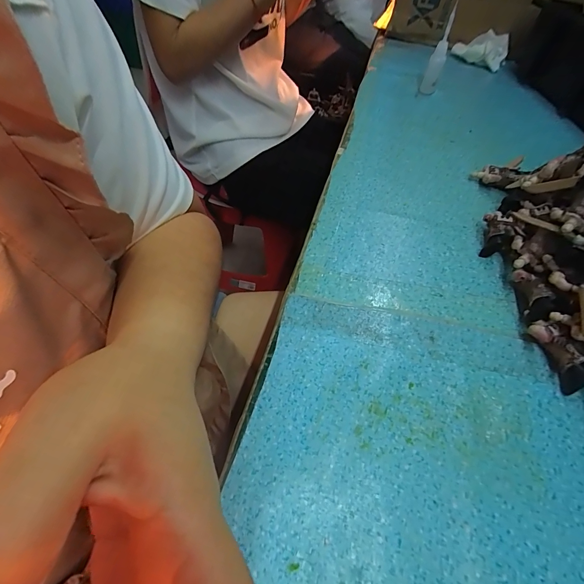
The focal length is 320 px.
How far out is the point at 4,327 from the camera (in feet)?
0.510

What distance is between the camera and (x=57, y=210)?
0.165 metres

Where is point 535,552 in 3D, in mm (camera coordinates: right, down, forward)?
(124, 133, 164)

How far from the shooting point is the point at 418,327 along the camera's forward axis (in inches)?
9.62

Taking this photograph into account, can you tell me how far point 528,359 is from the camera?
0.232 meters

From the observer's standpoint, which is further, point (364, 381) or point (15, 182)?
point (364, 381)

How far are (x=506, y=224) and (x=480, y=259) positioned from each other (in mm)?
41

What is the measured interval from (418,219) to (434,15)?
1.807ft

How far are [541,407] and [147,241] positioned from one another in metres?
0.290

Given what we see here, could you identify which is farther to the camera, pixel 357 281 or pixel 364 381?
pixel 357 281

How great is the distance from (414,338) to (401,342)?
0.035 ft

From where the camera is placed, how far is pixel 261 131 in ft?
2.023

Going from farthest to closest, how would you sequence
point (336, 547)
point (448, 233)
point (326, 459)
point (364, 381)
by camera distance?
point (448, 233) > point (364, 381) > point (326, 459) > point (336, 547)

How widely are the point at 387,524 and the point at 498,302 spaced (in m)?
0.190

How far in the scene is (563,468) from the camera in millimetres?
190

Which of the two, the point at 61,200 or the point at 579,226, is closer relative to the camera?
the point at 61,200

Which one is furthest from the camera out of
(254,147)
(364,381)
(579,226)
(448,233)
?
(254,147)

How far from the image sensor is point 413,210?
333 millimetres

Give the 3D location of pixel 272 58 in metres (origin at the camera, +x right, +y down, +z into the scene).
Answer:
(-0.041, -0.497, 0.687)

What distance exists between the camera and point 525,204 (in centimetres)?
30.3

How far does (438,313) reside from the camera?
25.4 centimetres

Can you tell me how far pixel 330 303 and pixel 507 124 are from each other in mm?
422

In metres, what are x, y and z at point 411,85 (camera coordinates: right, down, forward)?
(0.198, -0.342, 0.534)
